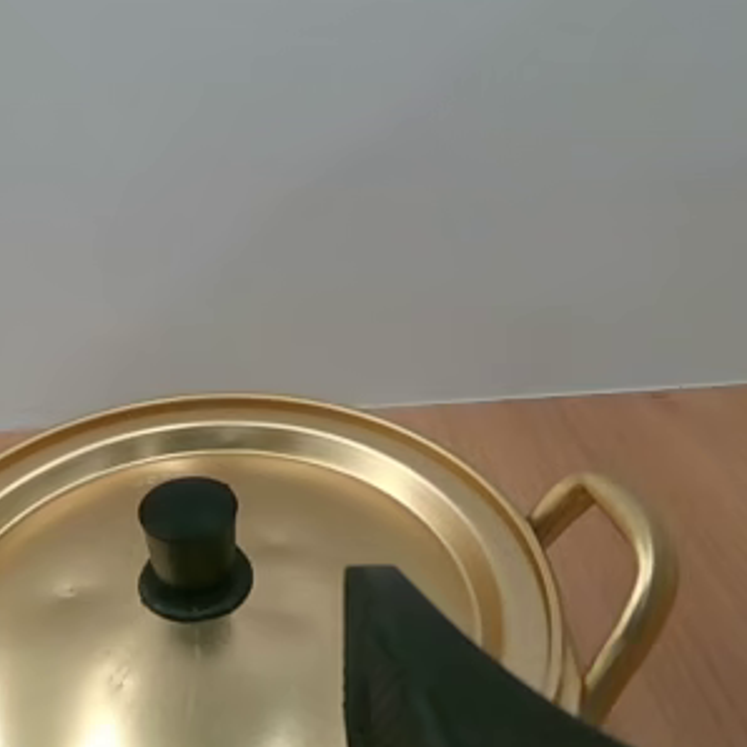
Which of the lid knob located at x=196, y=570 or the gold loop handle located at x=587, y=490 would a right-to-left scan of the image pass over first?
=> the gold loop handle
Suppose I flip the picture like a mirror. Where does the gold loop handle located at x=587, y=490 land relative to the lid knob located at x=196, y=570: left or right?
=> left
